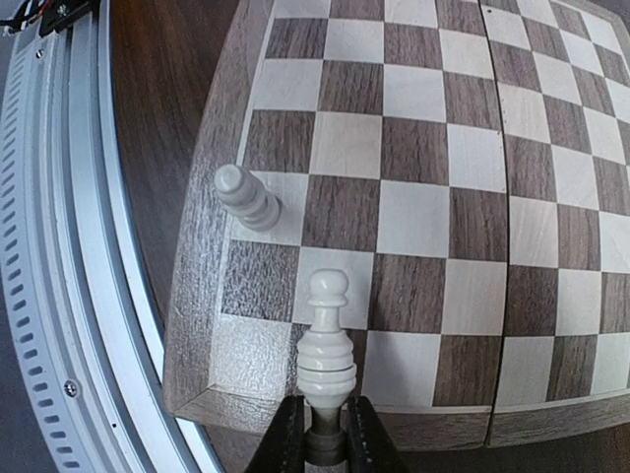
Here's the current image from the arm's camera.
### Estimate depth: pixel <441, 325>. (in cm) Reply in plain English.
The image puts pixel <441, 325> at a depth of 12.4 cm.

### Give the depth of pixel <429, 299> relative to the camera. (in cm) Reply in plain English.
Pixel <429, 299> appears at a camera distance of 12.6 cm.

### Which is farther from the spot the photo was taken from, pixel <423, 374> or pixel <346, 91>? Reply in plain English.
Seen from the camera, of pixel <423, 374> and pixel <346, 91> the further one is pixel <346, 91>.

### Answer this for the image: pixel <554, 416> closer to the camera than pixel <564, 100>? (Y/N)
Y

### What's the camera depth reading for pixel <319, 126> (cm)? Reply in plain English.
From where the picture was taken, pixel <319, 126> is about 14.2 cm away.

